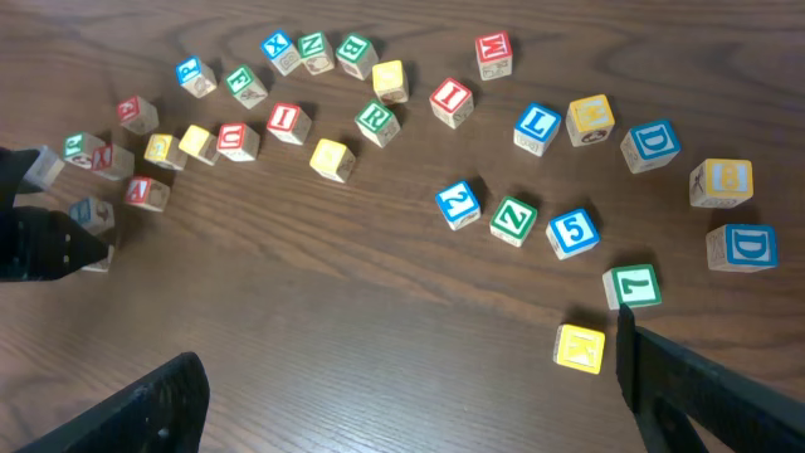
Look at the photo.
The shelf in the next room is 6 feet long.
1. how much further does the gripper need to advance to be level with the yellow block @ column 581, row 349
No need to be exact.
Approximately 7 in.
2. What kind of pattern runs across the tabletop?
Streaky wood grain
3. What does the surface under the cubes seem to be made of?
It looks like it's made of dark brown wood.
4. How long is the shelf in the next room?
6 feet
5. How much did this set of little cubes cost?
Can't tell from the photo.
6. What left-right shift would put the TCP in line with the yellow block @ column 581, row 349? No need to be exact.
Close to 5 in to the right.
